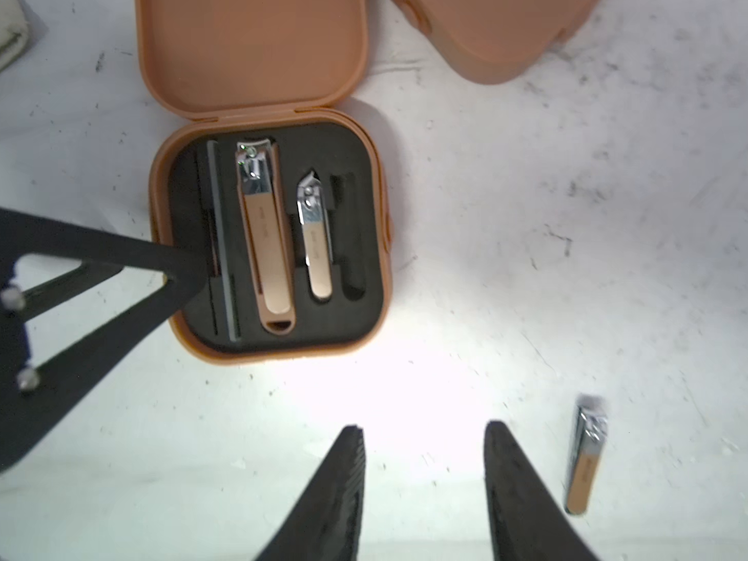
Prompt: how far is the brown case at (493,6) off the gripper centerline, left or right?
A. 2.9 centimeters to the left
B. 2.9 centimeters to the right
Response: B

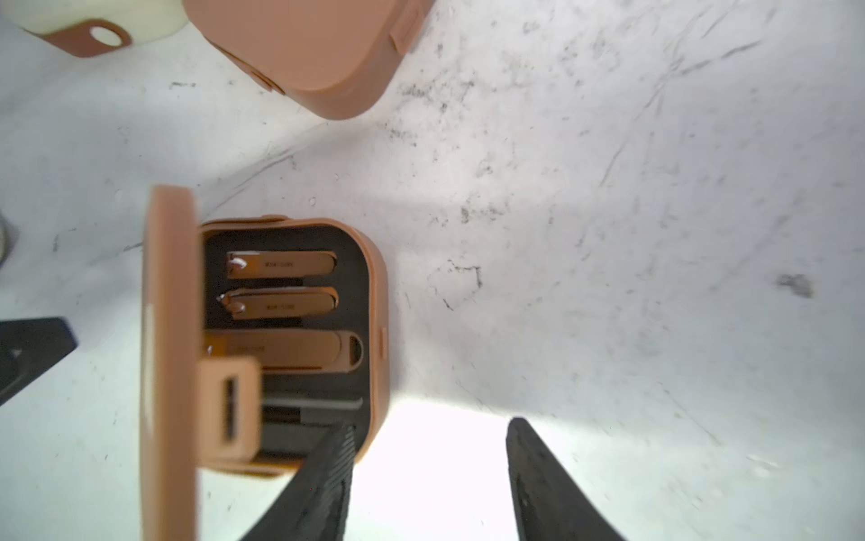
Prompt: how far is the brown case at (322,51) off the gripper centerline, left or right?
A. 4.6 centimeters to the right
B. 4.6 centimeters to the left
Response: B

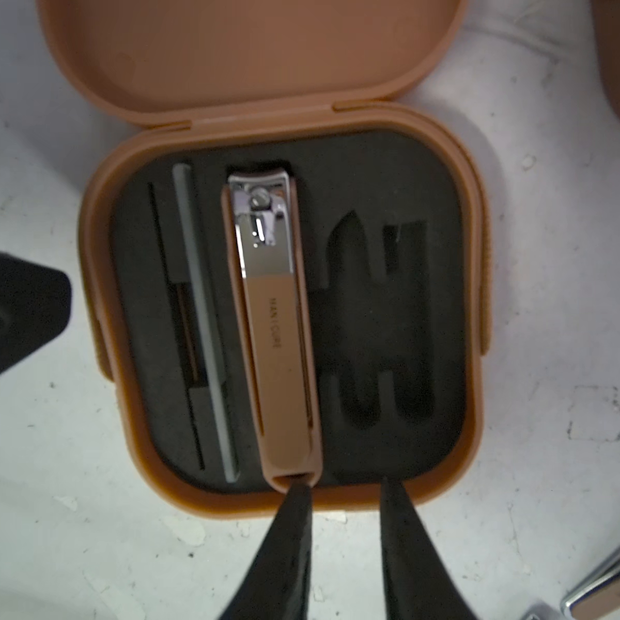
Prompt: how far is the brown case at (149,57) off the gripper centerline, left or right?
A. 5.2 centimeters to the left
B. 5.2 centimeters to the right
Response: A

